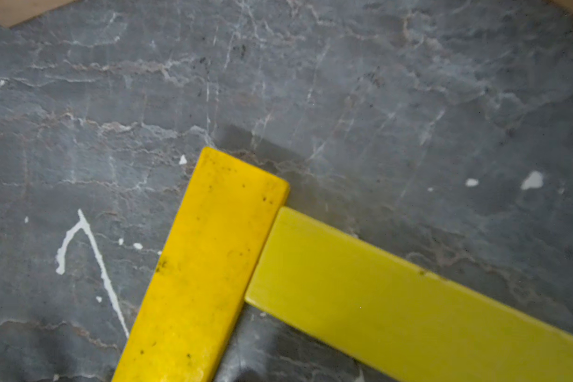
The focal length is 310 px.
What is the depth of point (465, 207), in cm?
9.7
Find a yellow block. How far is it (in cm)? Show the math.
Pixel: (492, 362)
Opposite edges: (399, 380), (447, 280)
Size in the image = √((447 − 399)² + (380 − 280)²) = 111 px
True size ≈ 2.9 cm
Depth = focal length × true size / size in the image = 310 × 2.9 / 111 = 8.1 cm
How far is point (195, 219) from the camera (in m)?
0.10
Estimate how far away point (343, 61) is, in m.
0.10
